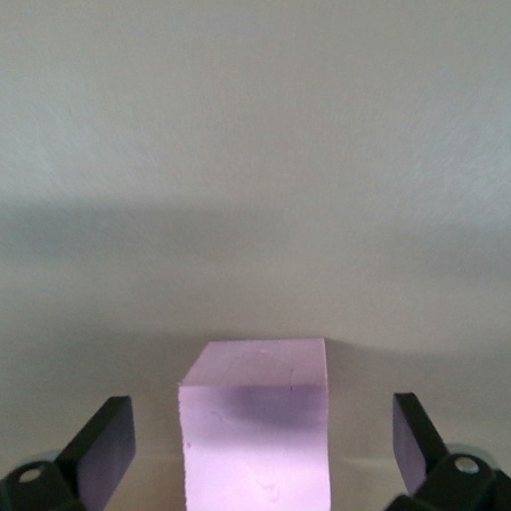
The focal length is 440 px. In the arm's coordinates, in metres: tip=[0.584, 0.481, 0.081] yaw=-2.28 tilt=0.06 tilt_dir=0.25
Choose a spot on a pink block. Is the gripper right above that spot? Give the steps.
Pink block: at (258, 436)
Spot straight below the gripper: (269, 378)
Gap right in the picture: about -0.005 m
Gap up in the picture: about -0.022 m
Picture right, in the arm's axes = (cos(yaw), sin(yaw)) = (cos(-2.28), sin(-2.28)) = (-0.651, -0.759)
Picture up, in the arm's axes = (-sin(yaw), cos(yaw)) = (0.759, -0.651)
Move = gap right * picture right + gap up * picture up = -0.005 * (-0.651, -0.759) + (-0.022) * (0.759, -0.651) = (-0.013, 0.018) m
Goal = tip + move = (0.584, 0.481) + (-0.013, 0.018) = (0.571, 0.499) m
Length of the move = sqrt((-0.013)^2 + 0.018^2) = 0.022 m
Lined up (within 0.02 m)? 0.022 >= 0.02, so no
